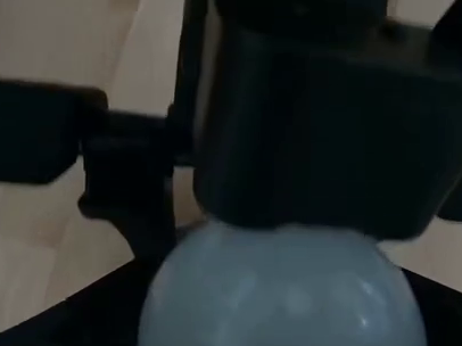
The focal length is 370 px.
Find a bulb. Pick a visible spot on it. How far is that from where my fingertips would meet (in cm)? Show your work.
Where the fingertips would meet: at (259, 268), depth ~ 10.9 cm
Bulb: at (281, 327), depth ~ 6.4 cm
Ahead = object depth - fingertip depth = 6.4 - 10.9 = -4.5 cm
Right of the fingertips ~ 0.0 cm
Down from the fingertips ~ 0.3 cm
Total distance = sqrt(ahead**2 + right**2 + down**2) = sqrt((-4.5)**2 + 0.0**2 + 0.3**2) = 4.5 cm
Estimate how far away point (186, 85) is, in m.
0.118
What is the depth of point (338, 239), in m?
0.067
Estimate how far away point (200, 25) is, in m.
0.107
